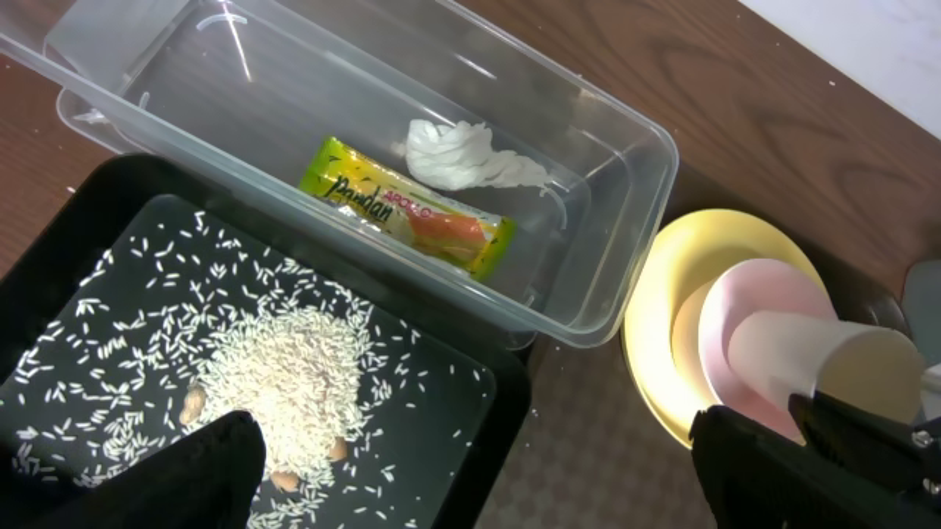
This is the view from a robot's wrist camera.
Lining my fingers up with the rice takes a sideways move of 112 mm to the left.
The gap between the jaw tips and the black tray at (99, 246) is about 284 mm.
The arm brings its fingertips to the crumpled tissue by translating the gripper 9 mm to the left, 3 mm up and 232 mm forward.
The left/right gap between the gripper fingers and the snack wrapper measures 42 mm to the left.
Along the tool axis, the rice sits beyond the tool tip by 154 mm.
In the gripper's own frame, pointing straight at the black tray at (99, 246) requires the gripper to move down.
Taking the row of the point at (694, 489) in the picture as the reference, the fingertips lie above it.
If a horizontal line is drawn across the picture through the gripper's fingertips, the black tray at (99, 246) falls above it.
